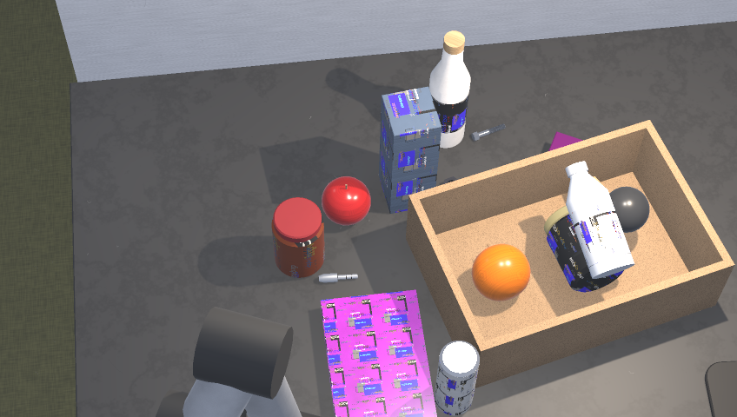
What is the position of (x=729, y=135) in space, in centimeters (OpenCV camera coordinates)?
(56.4, -11.3, 218.8)

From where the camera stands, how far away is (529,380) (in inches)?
77.30

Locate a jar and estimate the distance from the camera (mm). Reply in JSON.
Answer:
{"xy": [298, 237], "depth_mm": 1948}

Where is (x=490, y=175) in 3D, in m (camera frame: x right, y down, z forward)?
(0.174, -0.047, 2.000)

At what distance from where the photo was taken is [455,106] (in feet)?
6.817

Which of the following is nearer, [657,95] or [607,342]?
[607,342]

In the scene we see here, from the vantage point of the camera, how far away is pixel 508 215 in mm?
2103

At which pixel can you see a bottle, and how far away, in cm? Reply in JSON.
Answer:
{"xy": [451, 89], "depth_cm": 204.6}

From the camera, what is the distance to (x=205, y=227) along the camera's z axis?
2.088 meters

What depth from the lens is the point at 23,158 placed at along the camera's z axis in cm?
327.7

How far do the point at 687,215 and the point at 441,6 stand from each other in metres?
0.610

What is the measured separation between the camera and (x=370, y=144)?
2170 mm

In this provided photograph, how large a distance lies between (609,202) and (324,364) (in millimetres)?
457

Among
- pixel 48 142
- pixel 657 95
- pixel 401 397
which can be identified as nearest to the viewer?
pixel 401 397

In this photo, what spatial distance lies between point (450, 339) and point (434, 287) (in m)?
0.078

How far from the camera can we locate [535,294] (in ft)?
6.669

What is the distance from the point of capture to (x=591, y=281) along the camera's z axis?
1.998m

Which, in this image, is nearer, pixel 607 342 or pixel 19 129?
pixel 607 342

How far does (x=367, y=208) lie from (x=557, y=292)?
303 millimetres
